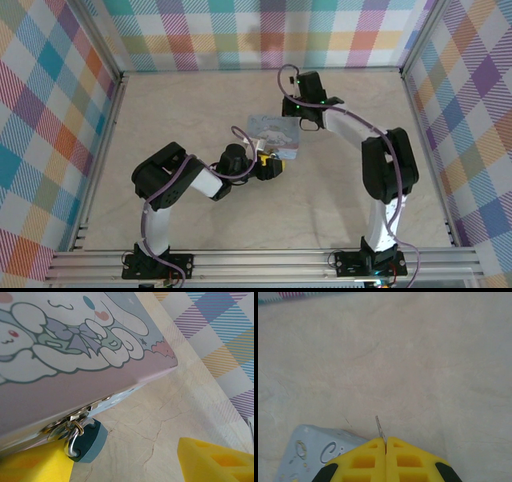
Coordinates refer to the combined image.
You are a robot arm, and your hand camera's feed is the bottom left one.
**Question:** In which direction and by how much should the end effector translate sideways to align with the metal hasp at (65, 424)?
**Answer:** 28mm left

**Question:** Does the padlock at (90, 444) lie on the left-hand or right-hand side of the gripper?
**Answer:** left

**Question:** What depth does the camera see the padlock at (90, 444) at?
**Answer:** about 84mm

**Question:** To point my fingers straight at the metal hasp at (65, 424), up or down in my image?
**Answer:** up

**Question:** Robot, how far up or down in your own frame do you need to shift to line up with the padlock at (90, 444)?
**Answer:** 8mm up

